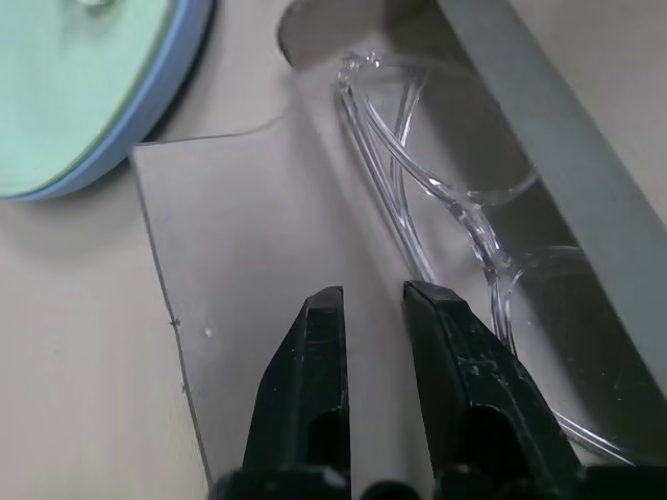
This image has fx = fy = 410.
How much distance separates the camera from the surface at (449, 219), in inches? 4.4in
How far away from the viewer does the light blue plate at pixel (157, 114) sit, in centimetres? 16.9cm
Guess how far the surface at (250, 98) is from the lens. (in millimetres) 164mm
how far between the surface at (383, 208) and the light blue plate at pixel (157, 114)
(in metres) 0.110m
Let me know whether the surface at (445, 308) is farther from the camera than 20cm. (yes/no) no
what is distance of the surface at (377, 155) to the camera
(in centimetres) 12.0cm
